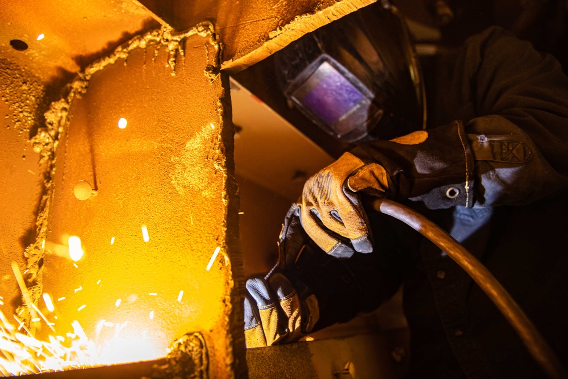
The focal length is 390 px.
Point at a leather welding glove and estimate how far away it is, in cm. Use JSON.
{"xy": [340, 204], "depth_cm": 47.7}
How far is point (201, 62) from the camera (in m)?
0.498
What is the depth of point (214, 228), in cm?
41.9
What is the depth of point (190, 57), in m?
0.508
